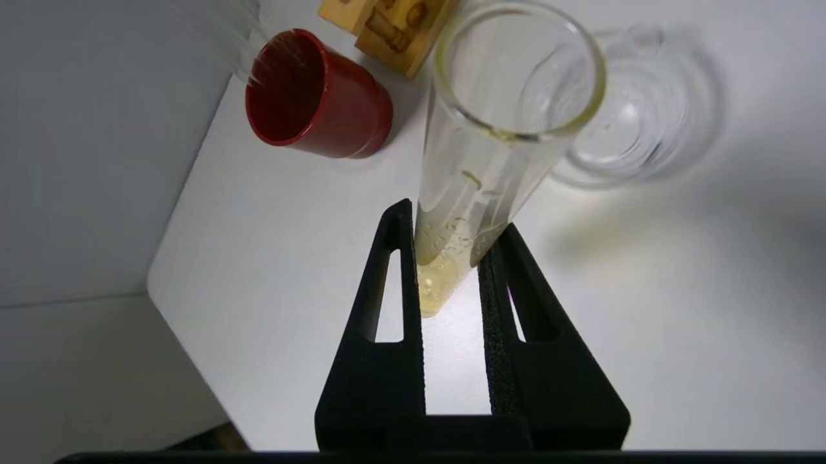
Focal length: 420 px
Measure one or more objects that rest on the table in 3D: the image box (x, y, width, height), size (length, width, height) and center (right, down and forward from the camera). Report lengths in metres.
1. red cup: [245, 29, 148, 129]; [0.079, 0.078, 0.094]; [-0.066, -0.099, 0.326] m

